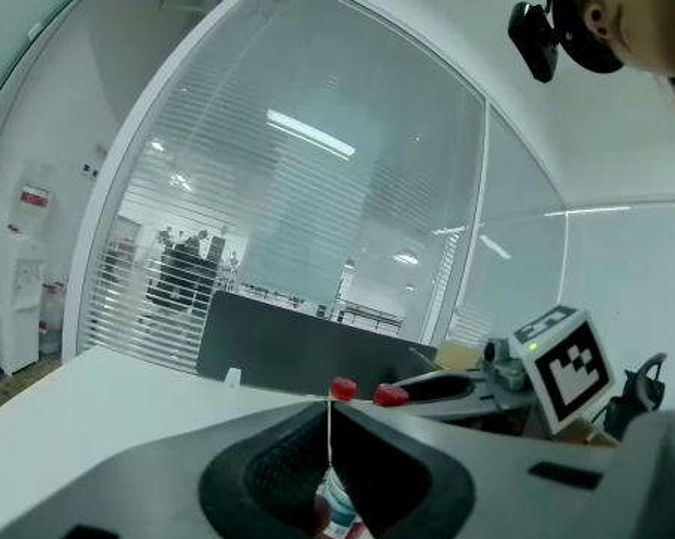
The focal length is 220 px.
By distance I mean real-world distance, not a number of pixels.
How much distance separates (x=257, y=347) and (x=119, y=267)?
1.490 ft

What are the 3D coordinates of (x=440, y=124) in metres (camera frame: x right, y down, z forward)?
(0.455, -0.649, 0.873)

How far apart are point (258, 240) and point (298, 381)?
1.427ft

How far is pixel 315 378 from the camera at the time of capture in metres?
0.625

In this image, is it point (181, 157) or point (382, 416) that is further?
point (181, 157)

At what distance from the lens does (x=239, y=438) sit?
0.194ft

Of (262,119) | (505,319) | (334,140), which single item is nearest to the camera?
(262,119)

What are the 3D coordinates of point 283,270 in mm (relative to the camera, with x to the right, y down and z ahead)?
(-161, 1, 661)

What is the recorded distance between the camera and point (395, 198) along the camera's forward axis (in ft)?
2.603

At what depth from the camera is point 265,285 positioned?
64.0 cm

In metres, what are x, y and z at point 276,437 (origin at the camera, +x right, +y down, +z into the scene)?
(-0.020, 0.057, 0.062)

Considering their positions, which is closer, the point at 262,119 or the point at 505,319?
the point at 262,119

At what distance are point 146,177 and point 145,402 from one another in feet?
1.903

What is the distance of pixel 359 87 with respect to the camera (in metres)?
0.727

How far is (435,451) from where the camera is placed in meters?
0.053

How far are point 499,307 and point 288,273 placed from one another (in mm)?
1069

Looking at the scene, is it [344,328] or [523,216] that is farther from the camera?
[523,216]

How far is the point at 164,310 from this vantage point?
1.702 feet

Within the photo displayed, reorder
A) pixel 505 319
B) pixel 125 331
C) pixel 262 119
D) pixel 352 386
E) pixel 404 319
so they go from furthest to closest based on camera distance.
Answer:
1. pixel 505 319
2. pixel 404 319
3. pixel 262 119
4. pixel 125 331
5. pixel 352 386

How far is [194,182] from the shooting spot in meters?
0.551

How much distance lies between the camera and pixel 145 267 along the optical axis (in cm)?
50.2

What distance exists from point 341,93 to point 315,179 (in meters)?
0.360

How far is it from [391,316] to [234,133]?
799 mm
